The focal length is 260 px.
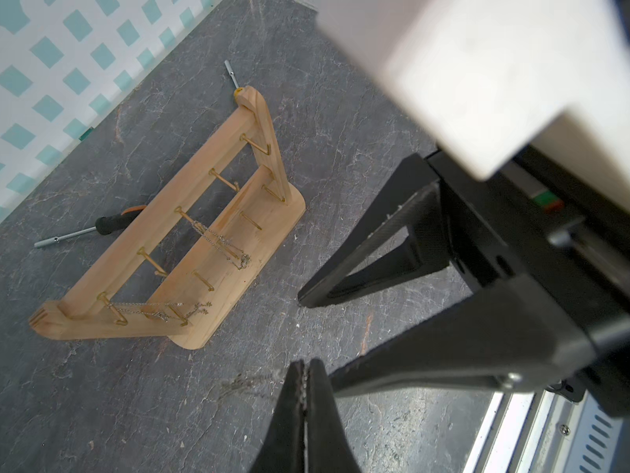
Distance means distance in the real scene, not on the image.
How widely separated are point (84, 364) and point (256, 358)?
0.228m

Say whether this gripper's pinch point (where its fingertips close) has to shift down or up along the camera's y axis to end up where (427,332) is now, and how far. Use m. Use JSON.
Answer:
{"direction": "up", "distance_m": 0.017}

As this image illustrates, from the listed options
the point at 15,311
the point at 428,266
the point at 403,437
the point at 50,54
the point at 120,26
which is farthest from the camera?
the point at 120,26

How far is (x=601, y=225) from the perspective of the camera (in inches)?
3.08

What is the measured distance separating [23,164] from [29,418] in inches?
14.20

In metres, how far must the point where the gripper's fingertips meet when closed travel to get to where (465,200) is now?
0.085

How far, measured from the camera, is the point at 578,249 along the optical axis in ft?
0.264

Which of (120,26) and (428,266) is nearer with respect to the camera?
(428,266)

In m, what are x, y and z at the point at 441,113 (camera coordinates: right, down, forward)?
(0.022, -0.021, 0.047)

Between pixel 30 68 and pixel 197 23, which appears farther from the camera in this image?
pixel 197 23

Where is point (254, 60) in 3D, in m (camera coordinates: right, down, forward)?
(-0.115, -0.310, 0.484)

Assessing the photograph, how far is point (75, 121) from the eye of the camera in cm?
45.0

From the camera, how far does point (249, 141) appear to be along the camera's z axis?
238 mm

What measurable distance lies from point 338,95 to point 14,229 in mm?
556

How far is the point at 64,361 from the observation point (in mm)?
340

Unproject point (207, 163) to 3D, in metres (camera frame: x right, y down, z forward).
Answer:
(-0.090, -0.057, 0.215)

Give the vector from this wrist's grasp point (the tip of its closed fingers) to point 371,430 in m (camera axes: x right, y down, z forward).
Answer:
(0.070, 0.165, 0.223)

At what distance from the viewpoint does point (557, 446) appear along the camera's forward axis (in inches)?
12.40

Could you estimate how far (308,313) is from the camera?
355 millimetres

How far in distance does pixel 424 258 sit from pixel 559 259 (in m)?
0.059

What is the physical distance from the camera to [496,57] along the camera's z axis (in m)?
0.042

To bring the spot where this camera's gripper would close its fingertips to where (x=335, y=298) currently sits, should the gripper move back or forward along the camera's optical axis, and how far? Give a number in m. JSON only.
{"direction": "forward", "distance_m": 0.043}

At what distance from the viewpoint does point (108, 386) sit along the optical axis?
0.332 m

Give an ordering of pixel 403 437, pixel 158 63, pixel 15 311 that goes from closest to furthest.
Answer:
pixel 403 437 → pixel 15 311 → pixel 158 63

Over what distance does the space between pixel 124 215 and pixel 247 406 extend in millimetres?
296

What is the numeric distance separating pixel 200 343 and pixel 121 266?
0.579ft
